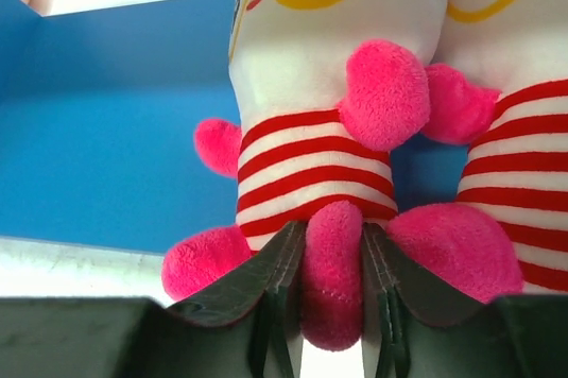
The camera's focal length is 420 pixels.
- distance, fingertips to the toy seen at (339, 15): 7.8 centimetres
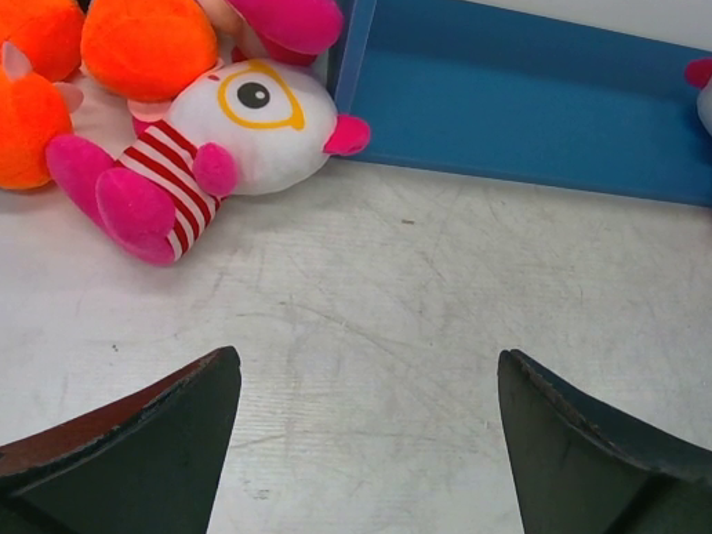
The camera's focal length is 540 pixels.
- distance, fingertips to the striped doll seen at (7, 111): 30.2 centimetres
